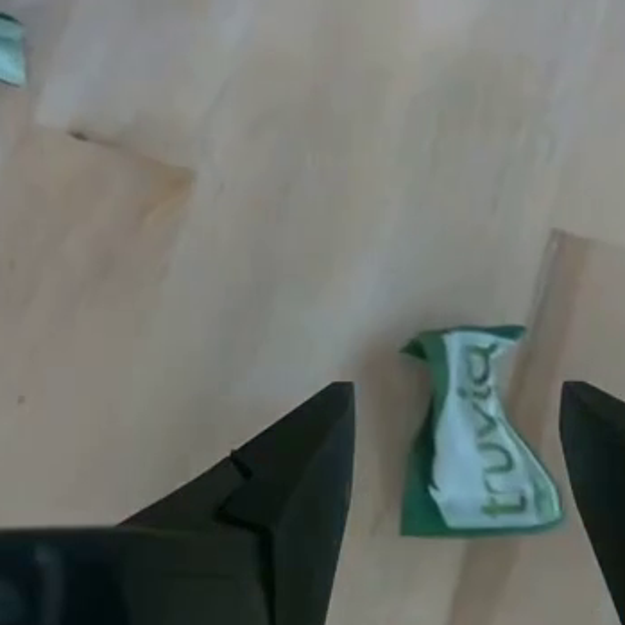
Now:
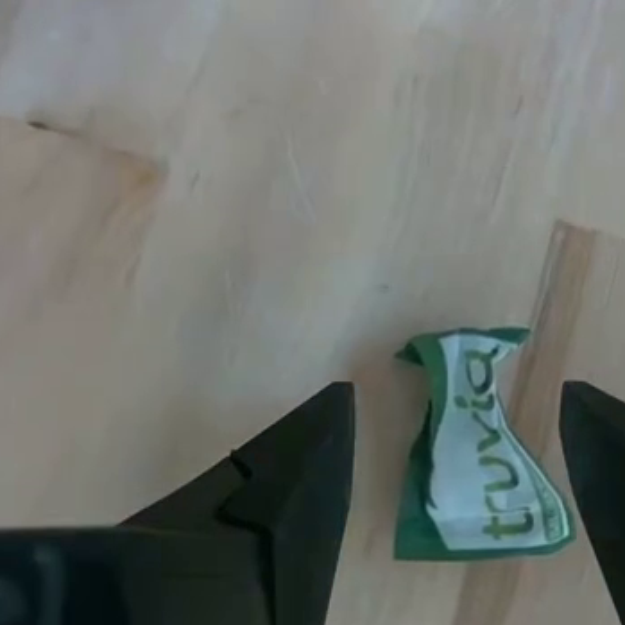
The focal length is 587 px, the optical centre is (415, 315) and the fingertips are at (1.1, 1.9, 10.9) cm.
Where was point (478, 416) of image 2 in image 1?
[477, 405]
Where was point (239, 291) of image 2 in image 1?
[260, 290]
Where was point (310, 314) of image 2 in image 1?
[325, 312]
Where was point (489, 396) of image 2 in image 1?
[488, 388]
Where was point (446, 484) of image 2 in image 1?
[448, 468]
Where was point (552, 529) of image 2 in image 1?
[543, 510]
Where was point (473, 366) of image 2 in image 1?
[473, 360]
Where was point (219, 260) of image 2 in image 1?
[242, 262]
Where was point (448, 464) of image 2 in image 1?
[449, 450]
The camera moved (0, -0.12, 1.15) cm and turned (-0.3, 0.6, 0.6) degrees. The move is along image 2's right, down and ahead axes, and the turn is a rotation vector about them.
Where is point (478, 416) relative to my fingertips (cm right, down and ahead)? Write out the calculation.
Same point in image 1: (477, 405)
Lens distortion: small
Corrected for the turn = (477, 405) rotated by (0.3, -0.6, -0.6) degrees = (472, 401)
Shift in y = 401 − 416 = -15 px
Pixels from centre = 401 − 315 = 86 px
Depth = (focal length × move down − pixels from centre × move ahead) ÷ shift = (587 × (-0.12) − 86 × 1.15) ÷ (-15) = (-70.44 − 98.9) ÷ (-15) = -169.34 ÷ (-15) = 11.3 cm
Right of the camera = (x − centre x) × depth ÷ focal length = (478 − 415) × 11.3 ÷ 587 = 1.2 cm
Down from the camera = (y − centre y) × depth ÷ focal length = (416 − 315) × 11.3 ÷ 587 = 1.9 cm
From the fingertips = (right, down, depth) − fingertips = (1.2, 1.9, 11.3) − (1.1, 1.9, 10.9) = (0.1, 0.0, 0.4) cm
Is that point where the fingertips would close? yes
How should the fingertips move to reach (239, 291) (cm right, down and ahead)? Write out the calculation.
Same point in image 1: (260, 290)
Lens distortion: small, but there's too little parallax to triangulate reliably
Depth ≈ 12.8 cm
Right of the camera = (x − centre x) × depth ÷ focal length = (239 − 415) × 12.8 ÷ 587 = -3.8 cm
Down from the camera = (y − centre y) × depth ÷ focal length = (291 − 315) × 12.8 ÷ 587 = -0.5 cm
From the fingertips = (right, down, depth) − fingertips = (-3.8, -0.5, 12.8) − (1.1, 1.9, 10.9) = (-4.9, -2.4, 1.9) cm
Is that point where the fingertips would close? no
